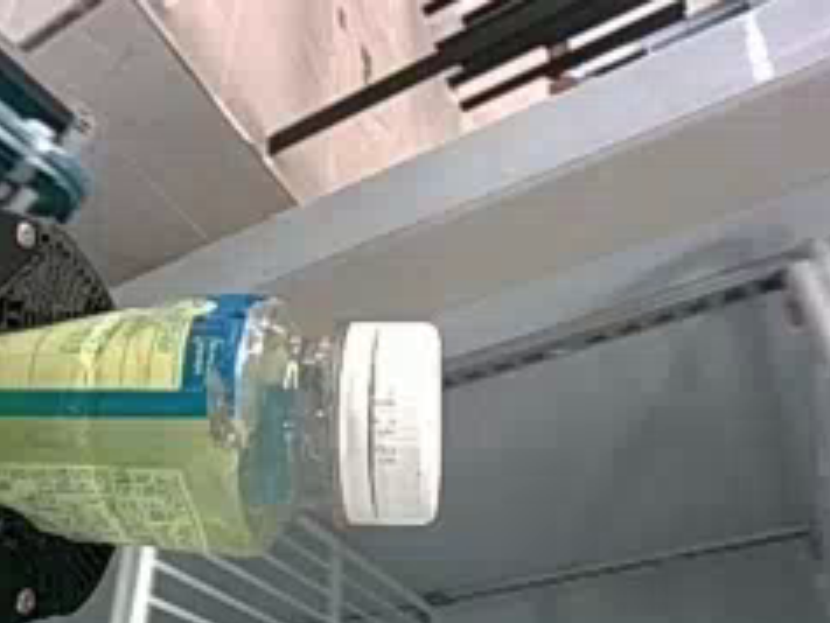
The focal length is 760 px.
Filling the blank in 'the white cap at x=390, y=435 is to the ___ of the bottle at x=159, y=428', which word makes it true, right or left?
right
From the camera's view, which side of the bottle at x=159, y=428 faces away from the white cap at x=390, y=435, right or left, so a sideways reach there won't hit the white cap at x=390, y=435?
left
